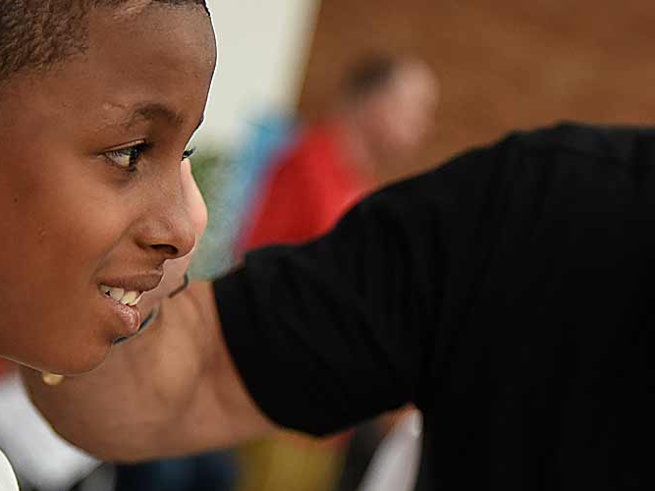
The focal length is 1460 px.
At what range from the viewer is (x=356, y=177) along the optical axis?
4649mm

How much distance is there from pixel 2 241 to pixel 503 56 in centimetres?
562

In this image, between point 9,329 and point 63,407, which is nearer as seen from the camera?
point 9,329

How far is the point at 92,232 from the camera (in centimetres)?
91

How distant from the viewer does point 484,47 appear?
20.8ft

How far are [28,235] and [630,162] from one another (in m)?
0.98

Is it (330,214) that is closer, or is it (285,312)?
(285,312)

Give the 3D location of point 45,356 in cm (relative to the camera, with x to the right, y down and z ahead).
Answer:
(-18, 7, 94)

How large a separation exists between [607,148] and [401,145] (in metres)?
3.09

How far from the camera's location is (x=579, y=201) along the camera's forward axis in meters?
1.69

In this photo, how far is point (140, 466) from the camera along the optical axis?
3.24m

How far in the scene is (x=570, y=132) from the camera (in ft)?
5.72

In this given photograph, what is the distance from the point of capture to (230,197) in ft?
17.2

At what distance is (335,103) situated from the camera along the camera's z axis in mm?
5203

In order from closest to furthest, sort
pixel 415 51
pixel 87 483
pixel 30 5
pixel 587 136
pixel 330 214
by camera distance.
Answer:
pixel 30 5 < pixel 587 136 < pixel 87 483 < pixel 330 214 < pixel 415 51

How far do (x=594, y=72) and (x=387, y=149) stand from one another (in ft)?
6.18

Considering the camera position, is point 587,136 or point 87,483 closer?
point 587,136

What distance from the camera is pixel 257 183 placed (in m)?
5.25

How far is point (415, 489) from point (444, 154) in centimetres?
474

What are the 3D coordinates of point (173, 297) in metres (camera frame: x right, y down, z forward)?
(-0.16, 0.05, 1.49)

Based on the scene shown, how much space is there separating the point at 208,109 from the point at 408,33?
1.24 m

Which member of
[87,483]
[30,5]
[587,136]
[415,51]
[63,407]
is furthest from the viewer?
[415,51]

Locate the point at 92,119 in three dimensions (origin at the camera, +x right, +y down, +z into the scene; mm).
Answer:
(-143, -77, 887)
